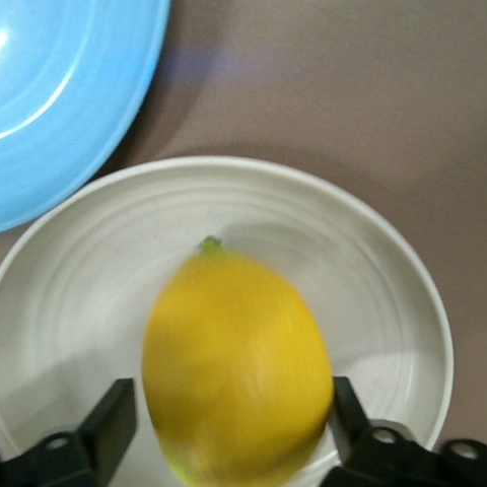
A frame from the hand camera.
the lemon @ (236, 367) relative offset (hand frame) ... 0.4 centimeters right, 2.7 centimeters up, 4.1 centimeters back
